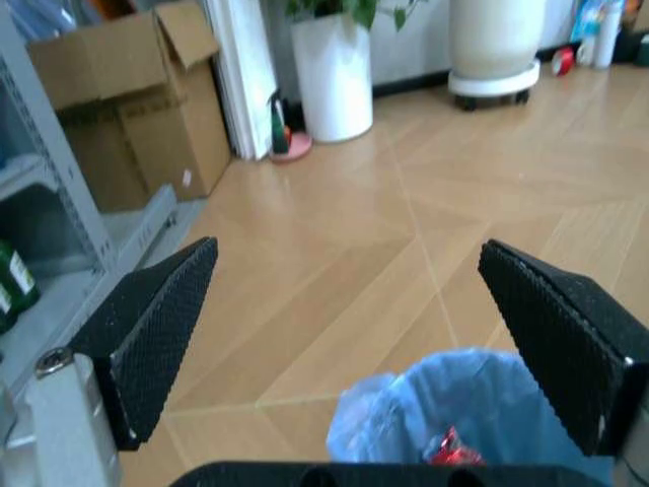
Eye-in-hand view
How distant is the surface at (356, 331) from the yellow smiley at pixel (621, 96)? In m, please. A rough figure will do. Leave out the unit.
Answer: yellow smiley not visible
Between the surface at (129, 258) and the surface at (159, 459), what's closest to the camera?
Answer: surface at (159, 459)
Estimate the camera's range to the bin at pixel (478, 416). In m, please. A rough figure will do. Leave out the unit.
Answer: 0.36
